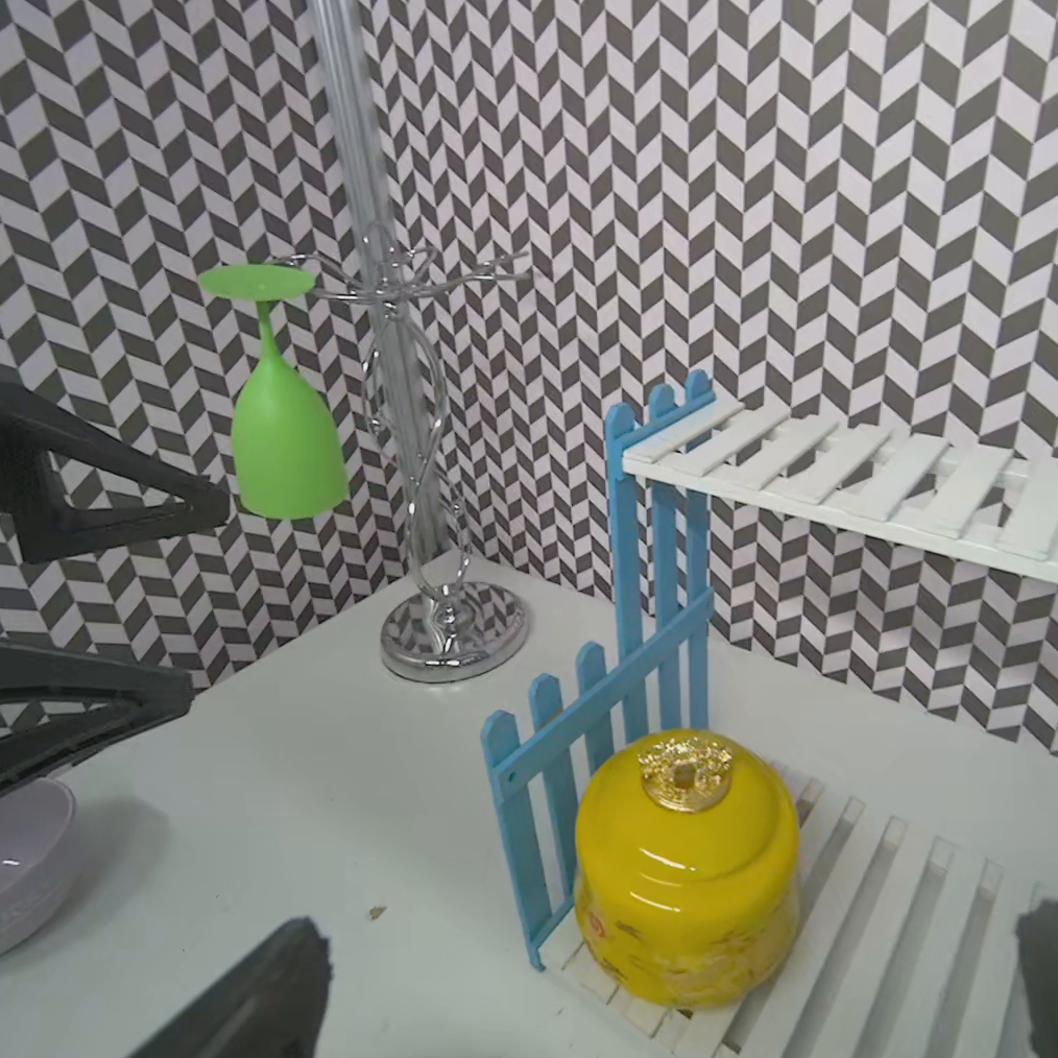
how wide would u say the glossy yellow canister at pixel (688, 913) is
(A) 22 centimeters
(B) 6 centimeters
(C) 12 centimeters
C
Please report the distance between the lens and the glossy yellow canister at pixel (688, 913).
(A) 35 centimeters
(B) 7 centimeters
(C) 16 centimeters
A
